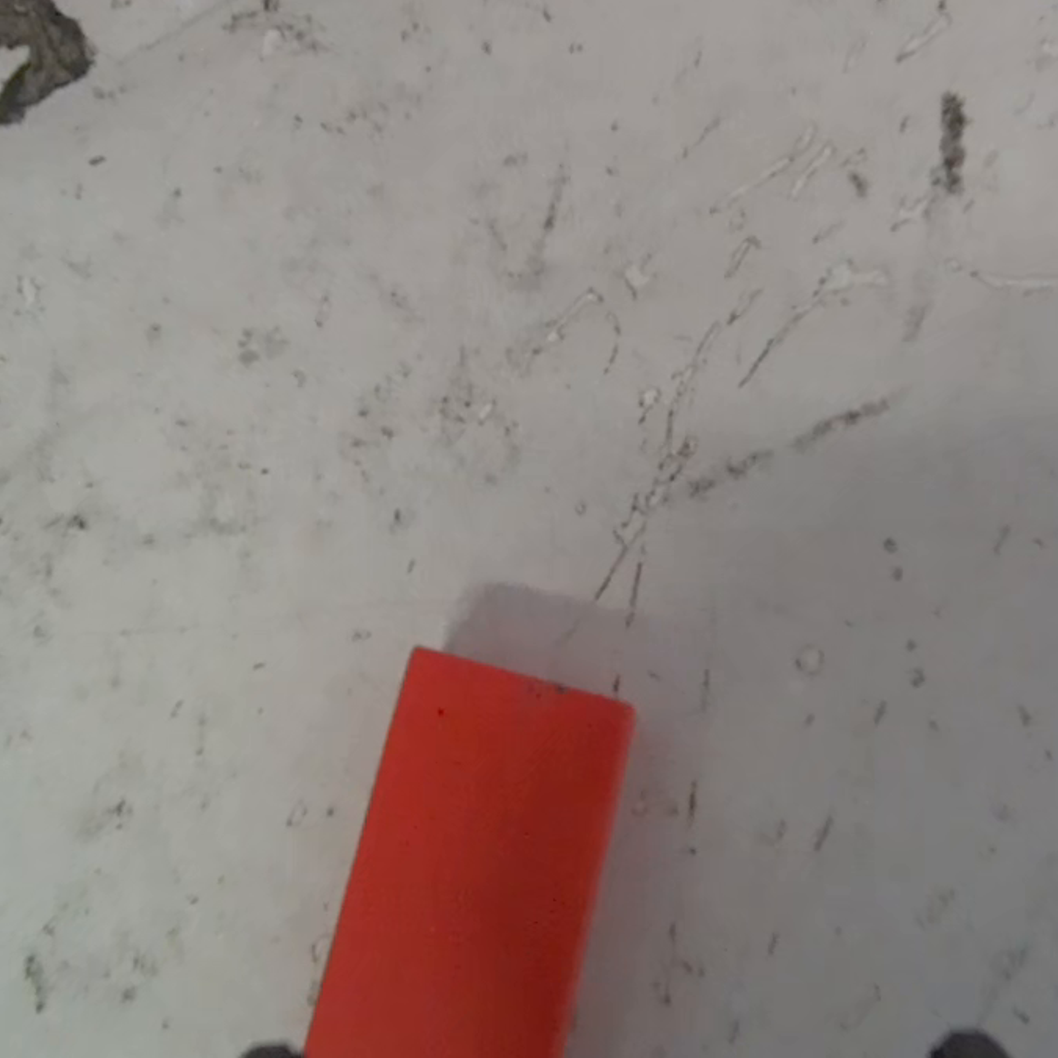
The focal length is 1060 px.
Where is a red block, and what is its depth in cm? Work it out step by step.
Position in the image: (452, 978)
Opposite edges: (338, 923), (577, 984)
Size in pixels = √((577 − 338)² + (984 − 923)²) = 247 px
True size ≈ 2.9 cm
Depth = focal length × true size ÷ size in pixels = 1060 × 2.9 ÷ 247 = 12.4 cm
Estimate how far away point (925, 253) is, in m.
0.156
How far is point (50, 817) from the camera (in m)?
0.149
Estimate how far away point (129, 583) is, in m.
0.155
